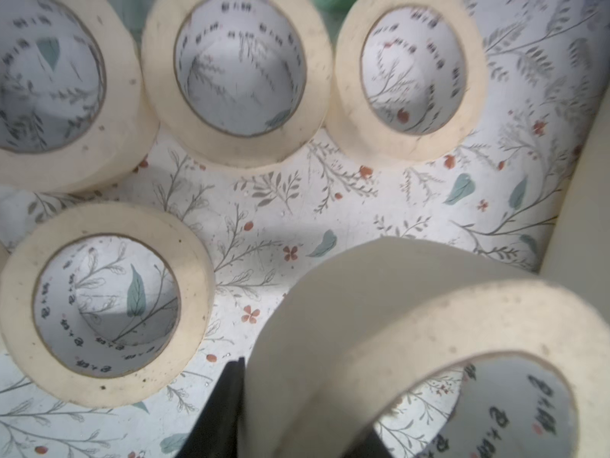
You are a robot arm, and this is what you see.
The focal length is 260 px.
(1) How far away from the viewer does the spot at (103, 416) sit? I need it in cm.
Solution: 17.2 centimeters
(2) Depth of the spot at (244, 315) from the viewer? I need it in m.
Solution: 0.194 meters
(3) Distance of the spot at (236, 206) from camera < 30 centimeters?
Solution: Yes
